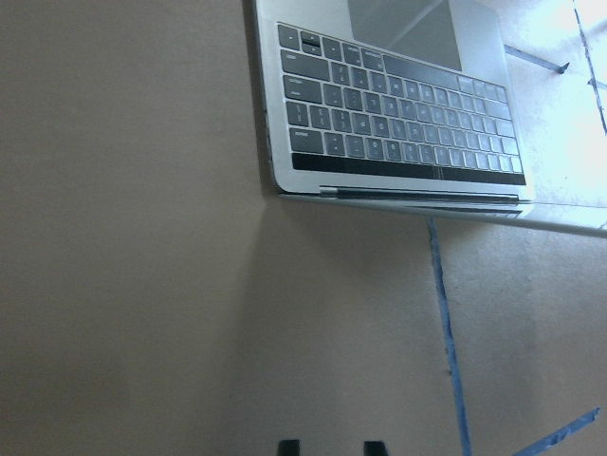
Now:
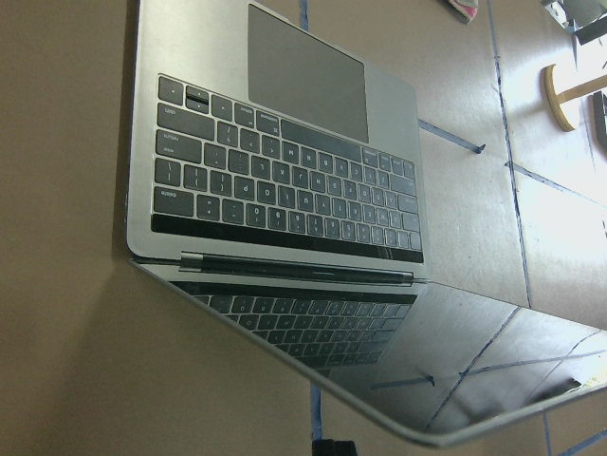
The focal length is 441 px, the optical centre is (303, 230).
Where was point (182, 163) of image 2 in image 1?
[308, 105]
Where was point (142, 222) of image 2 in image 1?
[285, 161]
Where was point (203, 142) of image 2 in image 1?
[321, 83]
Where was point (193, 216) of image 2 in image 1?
[324, 152]
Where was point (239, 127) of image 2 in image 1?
[349, 66]
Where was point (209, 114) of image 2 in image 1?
[322, 56]
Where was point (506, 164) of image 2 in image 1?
[589, 82]
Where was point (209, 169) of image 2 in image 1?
[330, 108]
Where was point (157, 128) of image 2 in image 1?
[283, 74]
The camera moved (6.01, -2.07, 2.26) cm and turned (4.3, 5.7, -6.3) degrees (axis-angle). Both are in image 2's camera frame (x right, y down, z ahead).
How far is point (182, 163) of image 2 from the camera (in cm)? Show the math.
In image 1: (308, 105)
Lens distortion: small
Without the rotation = (308, 105) rotated by (-4.3, -5.7, 6.3) degrees = (276, 139)
Disparity in x = 276 - 182 = 94 px
Pixels from centre = 276 - 303 = -27 px
Depth = (focal length * move right - pixels from centre * move ahead) / disparity = (441 * 6.01 - (-27) * 2.26) / 94 = (2650.41 - (-61.02)) / 94 = 2711.43 / 94 = 28.8 cm
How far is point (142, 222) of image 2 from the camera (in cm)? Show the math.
In image 1: (285, 161)
Lens distortion: small
Without the rotation = (285, 161) rotated by (-4.3, -5.7, 6.3) degrees = (247, 190)
Disparity in x = 247 - 142 = 105 px
Pixels from centre = 247 - 303 = -56 px
Depth = (focal length * move right - pixels from centre * move ahead) / disparity = (441 * 6.01 - (-56) * 2.26) / 105 = (2650.41 - (-126.56)) / 105 = 2776.97 / 105 = 26.4 cm
